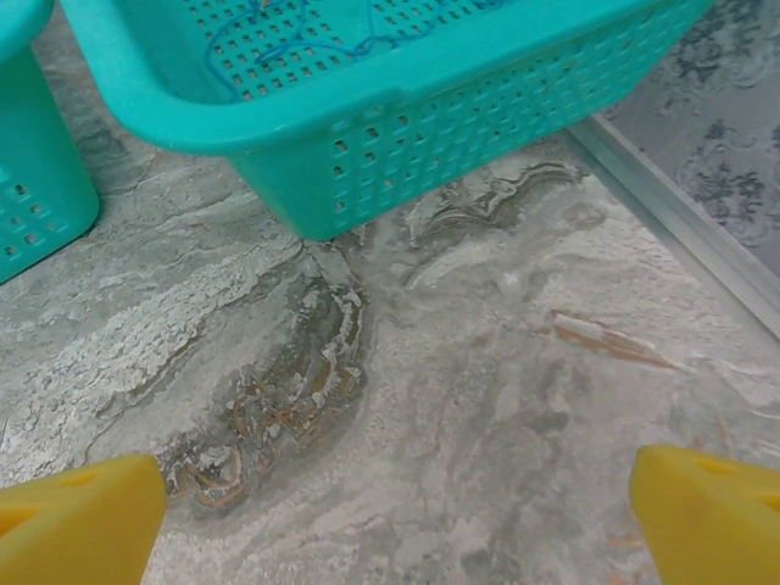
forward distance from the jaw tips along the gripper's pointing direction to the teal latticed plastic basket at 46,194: 4.5 in
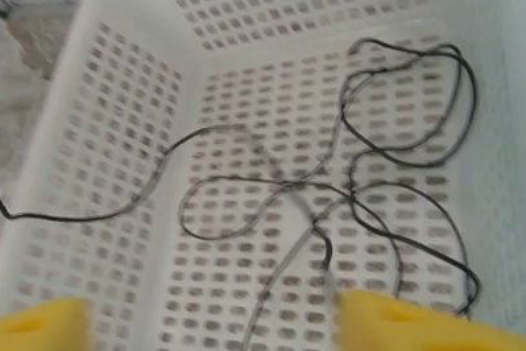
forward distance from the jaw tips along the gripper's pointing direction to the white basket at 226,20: 11.8 in
